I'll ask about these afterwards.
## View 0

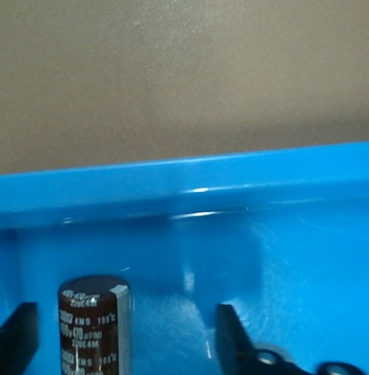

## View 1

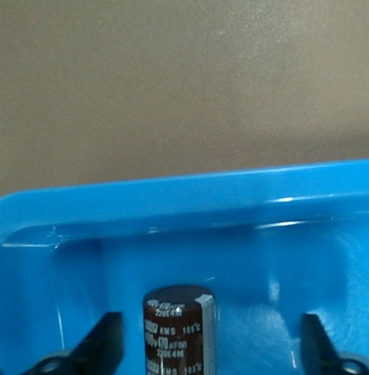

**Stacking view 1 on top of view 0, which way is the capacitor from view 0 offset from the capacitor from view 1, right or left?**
left

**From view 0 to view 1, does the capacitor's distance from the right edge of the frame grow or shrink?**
shrink

